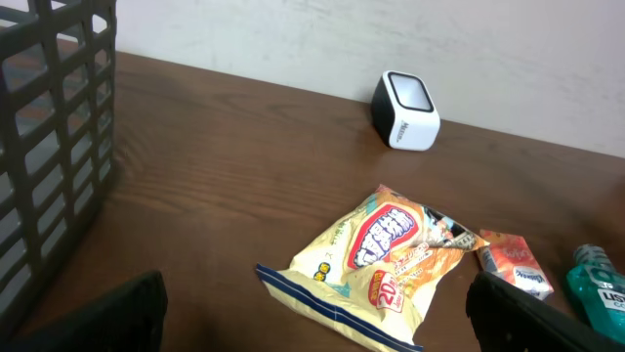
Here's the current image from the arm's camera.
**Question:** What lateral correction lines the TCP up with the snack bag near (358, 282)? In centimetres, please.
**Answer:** 3.6 right

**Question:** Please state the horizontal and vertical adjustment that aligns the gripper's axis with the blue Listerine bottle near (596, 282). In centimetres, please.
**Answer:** 28.6 right, then 16.4 down

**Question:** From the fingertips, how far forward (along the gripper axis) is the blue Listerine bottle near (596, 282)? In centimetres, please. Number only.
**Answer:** 16.9

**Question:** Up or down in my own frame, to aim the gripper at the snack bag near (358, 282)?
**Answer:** down

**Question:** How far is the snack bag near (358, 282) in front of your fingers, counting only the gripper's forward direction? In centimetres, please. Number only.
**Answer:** 12.0

